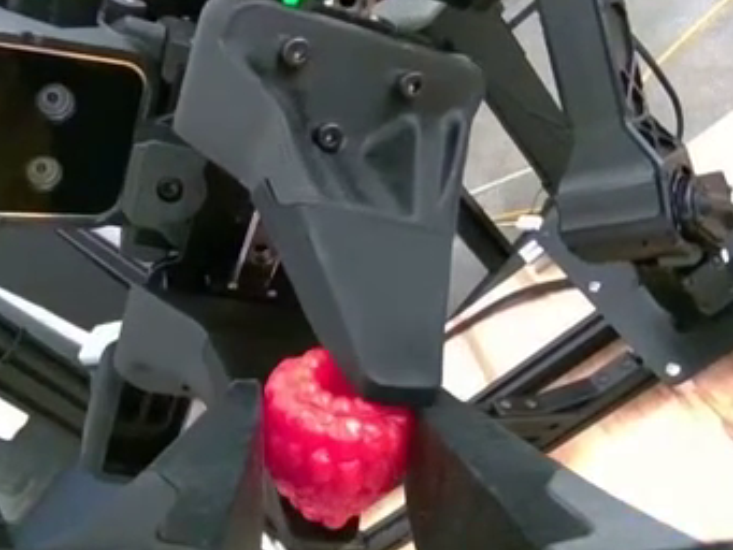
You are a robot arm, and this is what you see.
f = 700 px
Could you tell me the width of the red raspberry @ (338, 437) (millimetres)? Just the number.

22

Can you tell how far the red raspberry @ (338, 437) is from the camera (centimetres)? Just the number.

9.7

